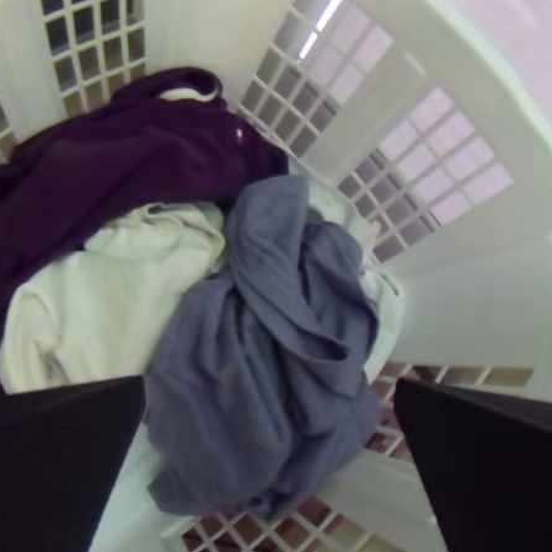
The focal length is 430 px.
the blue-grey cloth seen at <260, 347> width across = 147mm
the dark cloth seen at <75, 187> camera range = 257mm
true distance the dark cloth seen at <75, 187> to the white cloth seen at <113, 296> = 78mm
